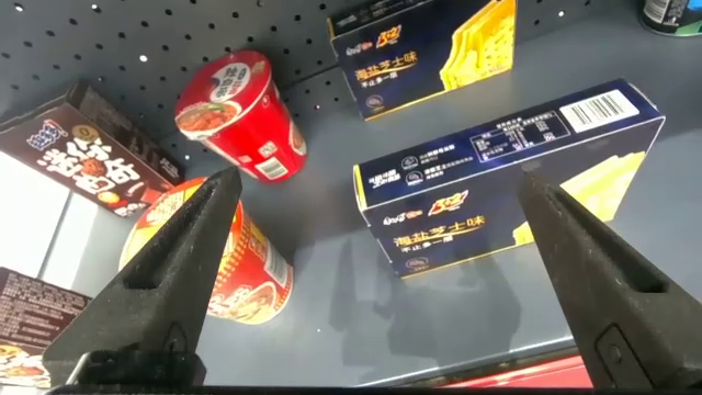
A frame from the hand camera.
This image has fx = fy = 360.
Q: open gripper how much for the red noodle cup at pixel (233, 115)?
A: 3.0 inches
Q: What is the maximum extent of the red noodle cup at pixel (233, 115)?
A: 4.8 inches
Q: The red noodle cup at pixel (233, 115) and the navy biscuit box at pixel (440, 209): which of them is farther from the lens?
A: The red noodle cup
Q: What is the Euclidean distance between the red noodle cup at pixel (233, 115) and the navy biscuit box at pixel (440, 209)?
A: 7.3 inches
